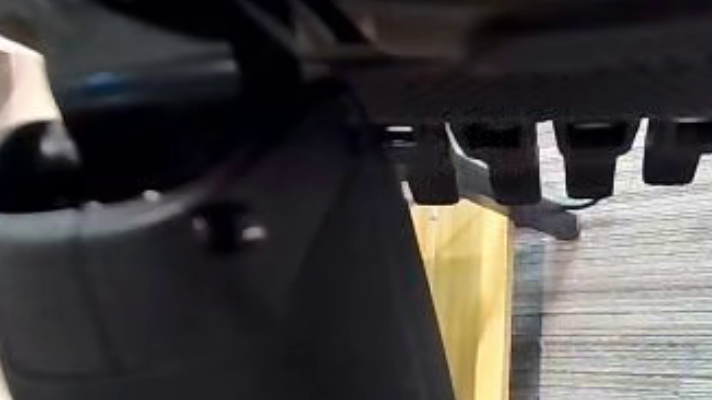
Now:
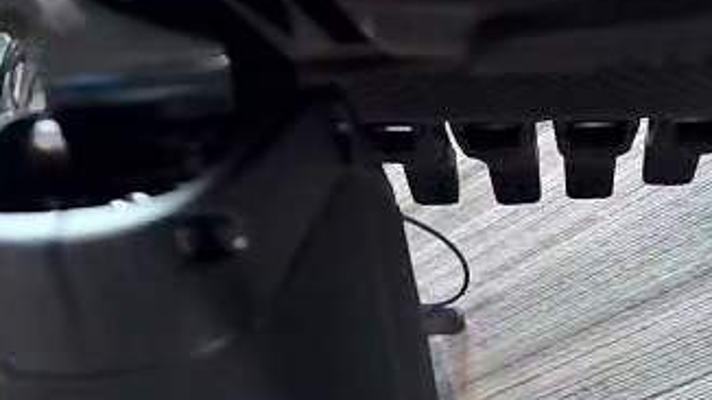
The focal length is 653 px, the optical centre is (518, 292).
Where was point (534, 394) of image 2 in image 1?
[620, 329]
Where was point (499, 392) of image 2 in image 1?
[586, 313]
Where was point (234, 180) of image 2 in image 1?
on the gripper
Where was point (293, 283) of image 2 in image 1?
on the gripper
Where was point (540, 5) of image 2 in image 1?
on the gripper
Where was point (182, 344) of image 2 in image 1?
on the gripper
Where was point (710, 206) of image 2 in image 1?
out of view
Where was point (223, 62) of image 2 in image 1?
on the gripper
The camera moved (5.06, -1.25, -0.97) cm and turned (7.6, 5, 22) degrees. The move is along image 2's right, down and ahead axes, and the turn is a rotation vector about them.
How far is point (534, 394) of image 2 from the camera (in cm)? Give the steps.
In image 1: (620, 329)
Lens distortion: small
With the camera's turn undone = (620, 329) rotated by (-7.6, -5, -22) degrees = (587, 384)
Parallax in x = 587 - 534 = 53 px
Pixels from centre = 587 - 518 = 69 px
Depth = (focal length · move right - pixels from centre · move ahead) / parallax = (653 · 5.06 - 69 · (-0.97)) / 53 = (3304.18 - (-66.93)) / 53 = 3371.11 / 53 = 63.6 cm
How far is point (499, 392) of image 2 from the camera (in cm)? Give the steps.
In image 1: (586, 313)
Lens distortion: small
With the camera's turn undone = (586, 313) rotated by (-7.6, -5, -22) degrees = (550, 382)
Parallax in x = 550 - 499 = 51 px
Pixels from centre = 550 - 518 = 32 px
Depth = (focal length · move right - pixels from centre · move ahead) / parallax = (653 · 5.06 - 32 · (-0.97)) / 51 = (3304.18 - (-31.04)) / 51 = 3335.22 / 51 = 65.4 cm
